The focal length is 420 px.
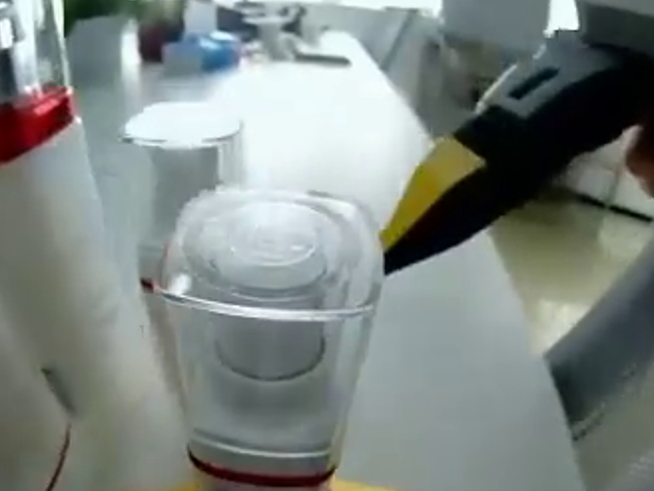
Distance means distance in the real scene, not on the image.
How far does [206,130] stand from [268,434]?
0.066m

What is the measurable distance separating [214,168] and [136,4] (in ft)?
2.851

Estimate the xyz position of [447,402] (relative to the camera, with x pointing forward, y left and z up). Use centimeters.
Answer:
(17.9, -5.8, -6.9)

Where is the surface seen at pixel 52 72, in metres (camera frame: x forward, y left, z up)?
(0.091, 0.071, 0.051)

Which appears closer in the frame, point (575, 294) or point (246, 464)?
point (246, 464)

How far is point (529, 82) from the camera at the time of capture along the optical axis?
0.134 m

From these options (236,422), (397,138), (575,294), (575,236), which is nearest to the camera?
(236,422)

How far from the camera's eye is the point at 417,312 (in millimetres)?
227

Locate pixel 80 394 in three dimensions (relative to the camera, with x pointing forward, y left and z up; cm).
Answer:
(12.3, 8.5, -5.1)

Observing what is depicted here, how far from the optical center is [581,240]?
6.117ft

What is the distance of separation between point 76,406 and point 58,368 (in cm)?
2.3

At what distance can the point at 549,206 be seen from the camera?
6.919 ft

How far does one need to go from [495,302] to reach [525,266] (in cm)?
150.5

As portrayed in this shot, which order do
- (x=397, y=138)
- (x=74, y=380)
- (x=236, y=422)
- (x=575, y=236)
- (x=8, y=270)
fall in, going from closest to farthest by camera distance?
(x=236, y=422) < (x=8, y=270) < (x=74, y=380) < (x=397, y=138) < (x=575, y=236)

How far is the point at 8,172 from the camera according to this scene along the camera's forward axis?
0.256 ft

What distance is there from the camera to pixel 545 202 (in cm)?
214.8

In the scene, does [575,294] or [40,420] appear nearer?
[40,420]

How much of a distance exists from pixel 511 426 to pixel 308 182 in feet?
0.781

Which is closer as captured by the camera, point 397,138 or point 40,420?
point 40,420

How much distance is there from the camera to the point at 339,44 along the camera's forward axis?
1.118m

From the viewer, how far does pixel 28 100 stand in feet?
0.274

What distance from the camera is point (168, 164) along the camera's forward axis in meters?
0.086

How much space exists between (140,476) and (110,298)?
0.069m
